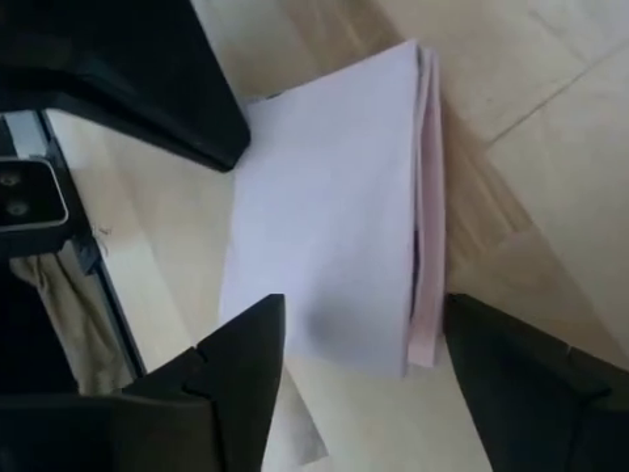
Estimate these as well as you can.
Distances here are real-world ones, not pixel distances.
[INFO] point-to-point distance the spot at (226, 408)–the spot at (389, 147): 76 millimeters
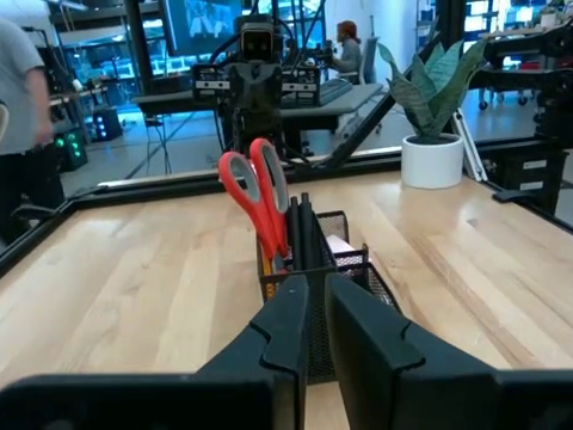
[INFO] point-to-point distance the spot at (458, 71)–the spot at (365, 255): 358 millimeters
